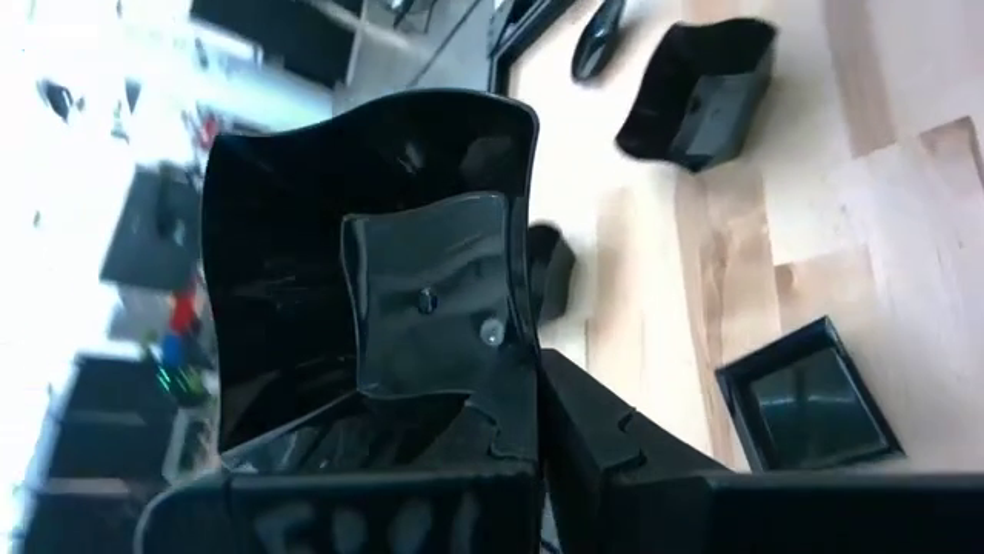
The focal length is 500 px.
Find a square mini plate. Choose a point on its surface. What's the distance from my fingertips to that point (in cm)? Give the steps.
Where the fingertips would meet: pixel (542, 368), depth ≈ 11.0 cm
Square mini plate: pixel (811, 425), depth ≈ 22.5 cm
Ahead = object depth − fingertip depth = 22.5 − 11.0 = 11.5 cm
Right of the fingertips ≈ 13.3 cm
Down from the fingertips ≈ 4.7 cm
Distance = √(ahead² + right² + down²) = √(11.5² + 13.3² + 4.7²) = 18.2 cm
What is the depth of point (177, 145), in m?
4.500
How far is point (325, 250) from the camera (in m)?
0.142
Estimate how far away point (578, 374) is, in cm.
9.1
